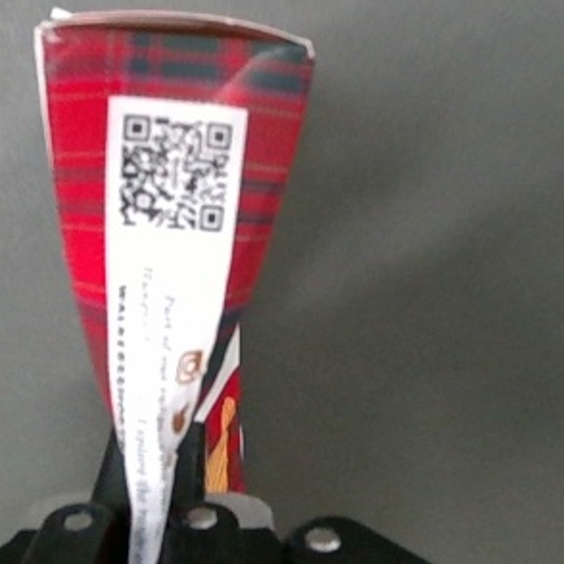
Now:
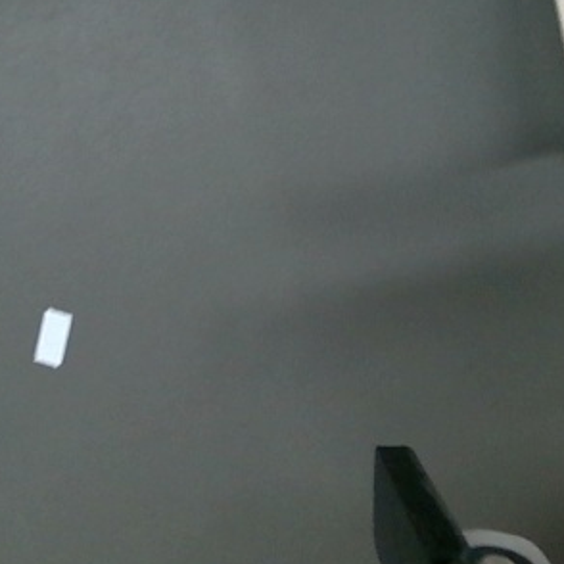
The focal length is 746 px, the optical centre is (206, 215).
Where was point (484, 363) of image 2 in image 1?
out of view
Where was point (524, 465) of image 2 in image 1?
out of view
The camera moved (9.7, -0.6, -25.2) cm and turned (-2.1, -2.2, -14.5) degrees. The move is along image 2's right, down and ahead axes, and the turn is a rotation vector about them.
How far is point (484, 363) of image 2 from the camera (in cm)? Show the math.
Same point in image 1: out of view, so can't triangulate
Depth by eye ≈ 47.7 cm
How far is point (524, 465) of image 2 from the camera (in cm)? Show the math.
Same point in image 1: out of view, so can't triangulate
Depth by eye ≈ 48.7 cm
